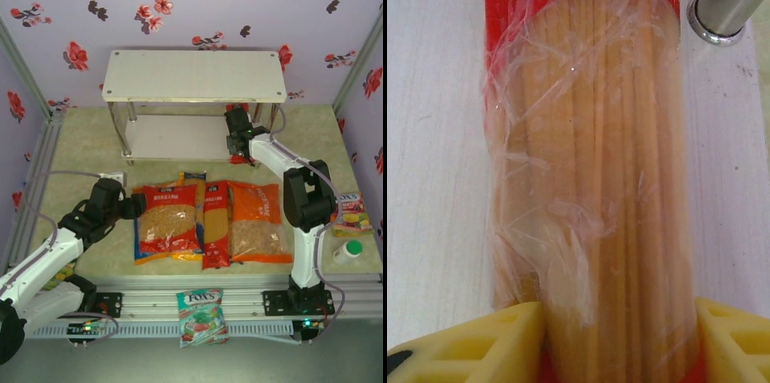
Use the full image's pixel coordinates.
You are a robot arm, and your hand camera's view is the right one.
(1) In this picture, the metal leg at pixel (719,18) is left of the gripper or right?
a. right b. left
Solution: a
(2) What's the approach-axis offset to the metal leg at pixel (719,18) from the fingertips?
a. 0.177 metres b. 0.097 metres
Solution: b
